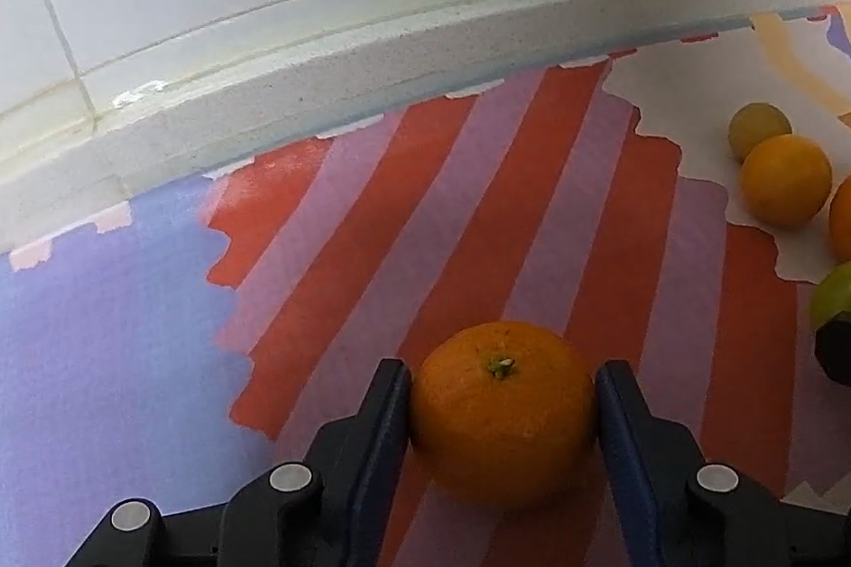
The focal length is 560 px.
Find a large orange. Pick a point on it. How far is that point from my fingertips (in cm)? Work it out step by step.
Where the fingertips would meet: at (501, 378), depth ≈ 13.1 cm
Large orange: at (501, 404), depth ≈ 10.1 cm
Ahead = object depth - fingertip depth = 10.1 - 13.1 = -3.0 cm
Right of the fingertips ≈ 0.0 cm
Down from the fingertips ≈ -0.3 cm
Straight-line distance = √(ahead² + right² + down²) = √((-3.0)² + 0.0² + (-0.3)²) = 3.0 cm
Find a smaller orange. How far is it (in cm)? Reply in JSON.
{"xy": [787, 176], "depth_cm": 16.8}
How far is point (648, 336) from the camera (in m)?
0.155
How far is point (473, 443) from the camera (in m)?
0.100
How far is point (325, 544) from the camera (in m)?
0.067
